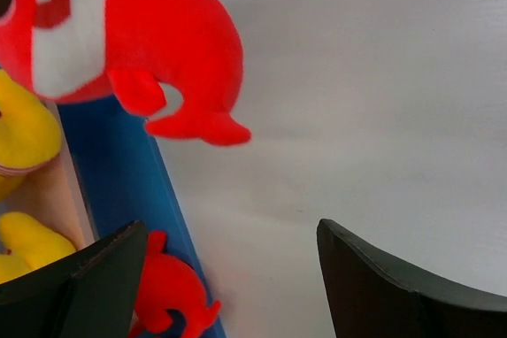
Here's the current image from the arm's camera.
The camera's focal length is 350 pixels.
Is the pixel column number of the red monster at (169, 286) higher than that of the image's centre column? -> no
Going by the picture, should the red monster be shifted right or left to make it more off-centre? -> left
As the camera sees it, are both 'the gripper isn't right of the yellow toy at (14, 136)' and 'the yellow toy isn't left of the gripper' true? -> no
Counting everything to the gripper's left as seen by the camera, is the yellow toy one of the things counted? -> yes
